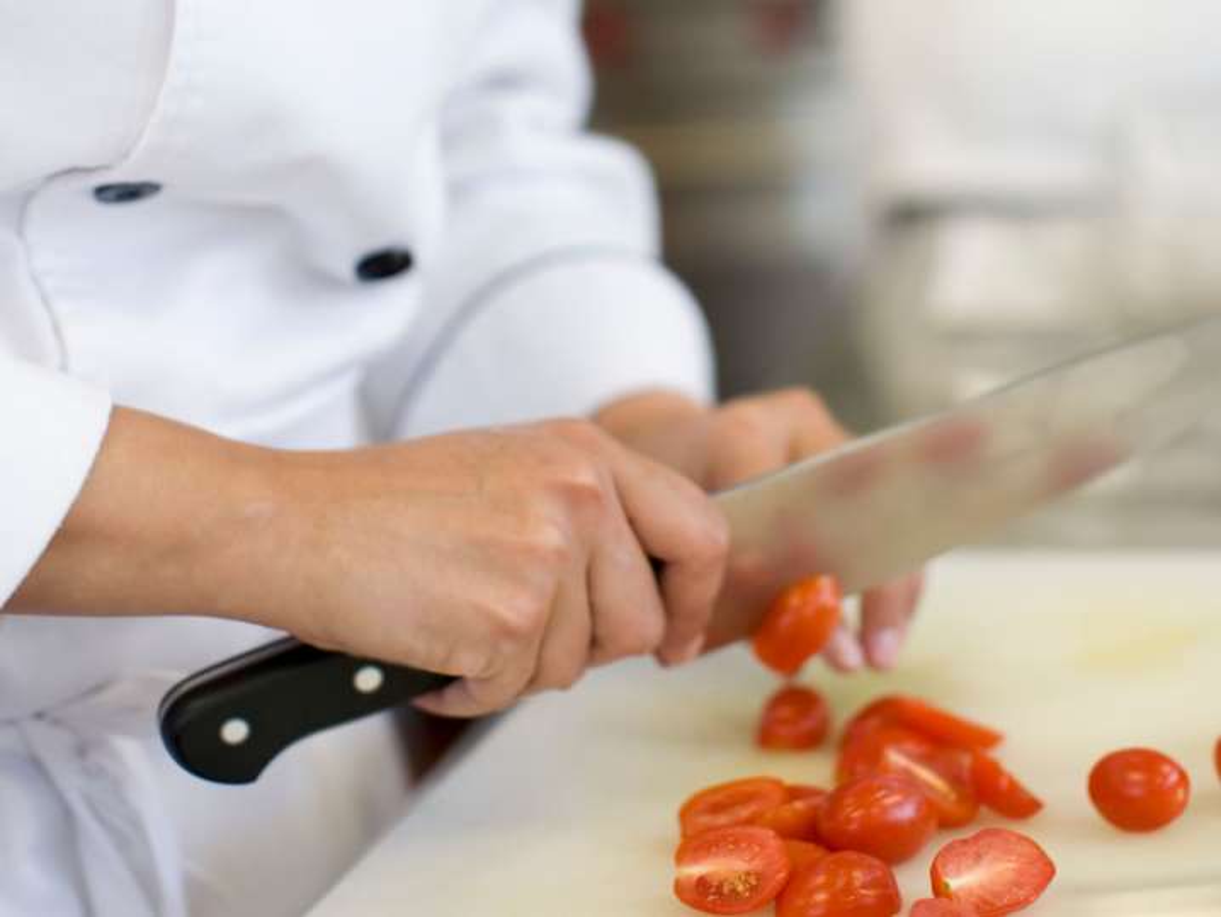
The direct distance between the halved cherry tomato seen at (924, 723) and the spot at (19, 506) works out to 10 inches.
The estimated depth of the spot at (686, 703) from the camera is 31 inches.
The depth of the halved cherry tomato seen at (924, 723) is 28 inches.
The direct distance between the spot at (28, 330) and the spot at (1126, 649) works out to 13 inches.
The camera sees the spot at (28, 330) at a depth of 27 inches.
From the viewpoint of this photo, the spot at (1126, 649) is 31 inches away.
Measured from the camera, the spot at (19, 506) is 23 inches away.
